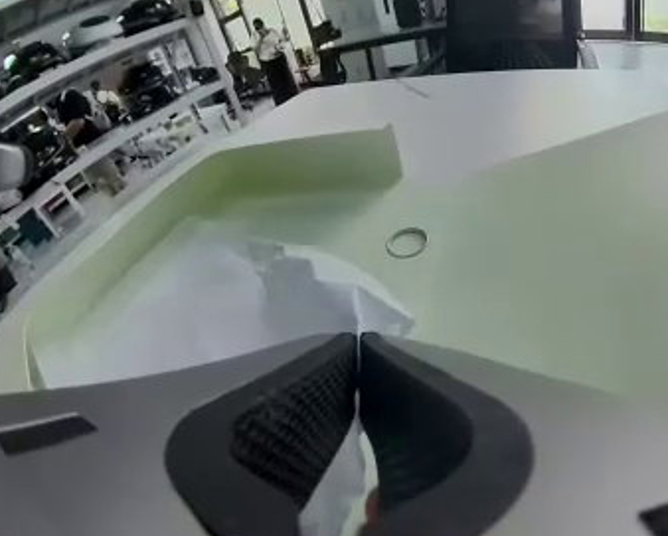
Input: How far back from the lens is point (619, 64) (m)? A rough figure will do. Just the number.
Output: 1.83
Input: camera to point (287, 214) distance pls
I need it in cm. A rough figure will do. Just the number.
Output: 29
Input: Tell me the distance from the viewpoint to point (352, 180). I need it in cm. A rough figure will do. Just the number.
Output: 28
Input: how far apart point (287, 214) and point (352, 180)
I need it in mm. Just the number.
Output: 71
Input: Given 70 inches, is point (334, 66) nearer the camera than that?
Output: No.
